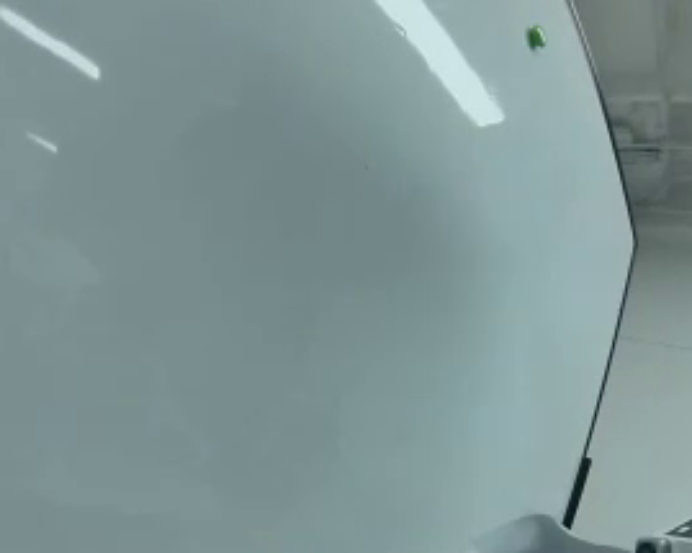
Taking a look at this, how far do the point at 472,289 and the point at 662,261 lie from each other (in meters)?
2.61

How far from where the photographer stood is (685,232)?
2.06 m

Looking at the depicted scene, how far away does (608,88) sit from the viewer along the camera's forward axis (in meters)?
1.78

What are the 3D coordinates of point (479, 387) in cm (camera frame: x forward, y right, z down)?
(37.8, 13.8, 11.5)

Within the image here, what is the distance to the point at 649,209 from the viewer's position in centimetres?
222.4

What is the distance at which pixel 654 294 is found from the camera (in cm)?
200.5

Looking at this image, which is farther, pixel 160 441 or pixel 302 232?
pixel 302 232

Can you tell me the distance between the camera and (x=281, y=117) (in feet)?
0.78

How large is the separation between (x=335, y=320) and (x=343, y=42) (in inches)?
7.44

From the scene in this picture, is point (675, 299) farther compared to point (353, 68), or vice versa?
point (675, 299)

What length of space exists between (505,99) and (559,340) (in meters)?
0.35

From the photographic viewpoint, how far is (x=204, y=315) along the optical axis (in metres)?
0.21

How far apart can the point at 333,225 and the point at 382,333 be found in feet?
0.29

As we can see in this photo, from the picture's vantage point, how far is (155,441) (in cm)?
19.1

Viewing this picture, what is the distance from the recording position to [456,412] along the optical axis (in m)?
0.35

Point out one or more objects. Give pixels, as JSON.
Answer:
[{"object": "bare whiteboard", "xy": [88, 219]}]

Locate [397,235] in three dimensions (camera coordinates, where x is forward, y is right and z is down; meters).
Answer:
(0.299, 0.038, -0.032)

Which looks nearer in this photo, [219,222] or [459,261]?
[219,222]
